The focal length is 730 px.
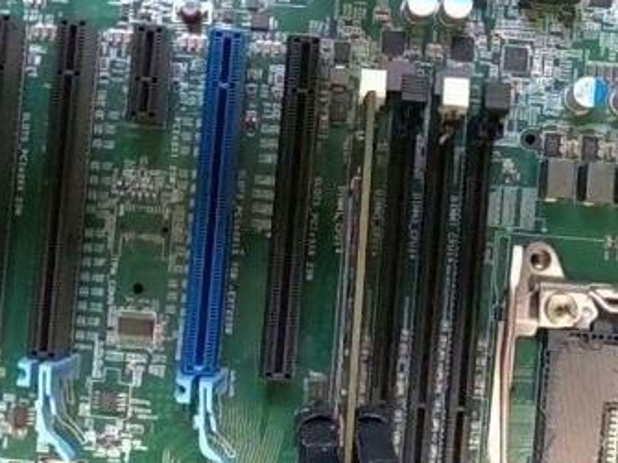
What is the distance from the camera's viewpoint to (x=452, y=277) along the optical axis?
197 millimetres

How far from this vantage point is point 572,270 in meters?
0.198

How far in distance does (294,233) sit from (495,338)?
0.061 metres

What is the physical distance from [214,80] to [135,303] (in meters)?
0.064

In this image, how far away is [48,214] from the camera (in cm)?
18.7

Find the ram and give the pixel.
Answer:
(351, 261)

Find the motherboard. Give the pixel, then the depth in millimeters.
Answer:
(139, 240), 197 millimeters

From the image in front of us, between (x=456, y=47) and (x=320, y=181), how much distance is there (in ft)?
0.172

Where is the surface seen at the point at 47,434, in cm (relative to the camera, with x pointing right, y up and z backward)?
(-6.6, -5.1, -17.9)

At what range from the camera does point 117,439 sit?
19.6cm

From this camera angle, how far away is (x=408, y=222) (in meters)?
0.195

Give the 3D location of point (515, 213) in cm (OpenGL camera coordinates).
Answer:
(5.6, 0.5, -19.8)

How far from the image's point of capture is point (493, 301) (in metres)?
0.197

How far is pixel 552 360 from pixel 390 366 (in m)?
0.043

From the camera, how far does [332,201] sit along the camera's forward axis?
19.8 cm

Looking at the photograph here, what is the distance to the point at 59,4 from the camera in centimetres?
19.8
